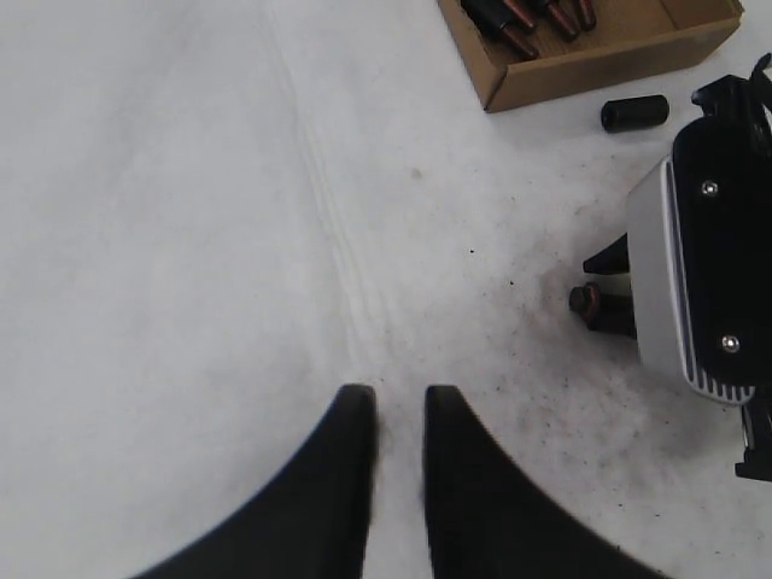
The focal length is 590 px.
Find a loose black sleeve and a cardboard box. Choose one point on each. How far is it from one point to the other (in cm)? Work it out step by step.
Loose black sleeve: at (636, 111), depth ≈ 34.7 cm
Cardboard box: at (603, 66), depth ≈ 34.6 cm
Difference in the image plane ≈ 3.2 cm
Depth difference = 34.7 - 34.6 = 0.1 cm
Total distance = sqrt(difference in the image plane^2 + depth difference^2) = sqrt(3.2^2 + 0.1^2) = 3.2 cm
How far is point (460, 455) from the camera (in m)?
0.088
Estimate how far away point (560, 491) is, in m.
0.282
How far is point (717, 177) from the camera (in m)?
0.170
